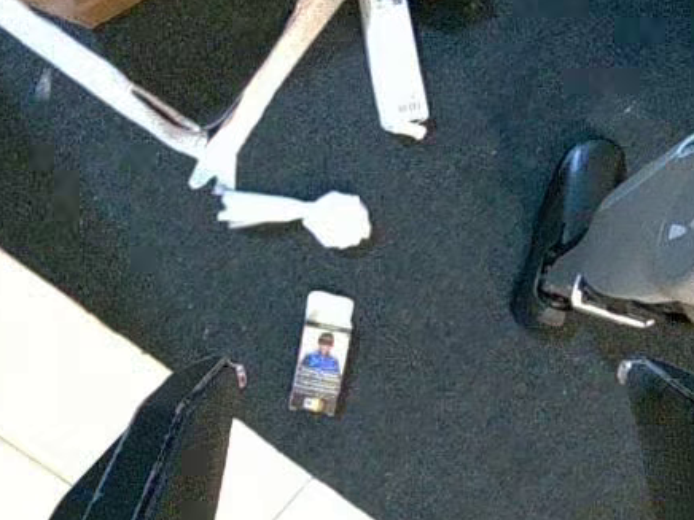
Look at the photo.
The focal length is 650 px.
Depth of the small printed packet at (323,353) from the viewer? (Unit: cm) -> 63.3 cm
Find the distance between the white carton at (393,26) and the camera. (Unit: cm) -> 56.6 cm
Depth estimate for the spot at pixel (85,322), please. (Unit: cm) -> 66.6 cm
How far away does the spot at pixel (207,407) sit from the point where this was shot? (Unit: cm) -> 9.5 cm
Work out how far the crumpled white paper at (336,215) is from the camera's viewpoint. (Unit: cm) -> 60.1 cm
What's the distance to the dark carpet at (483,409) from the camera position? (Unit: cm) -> 65.6 cm
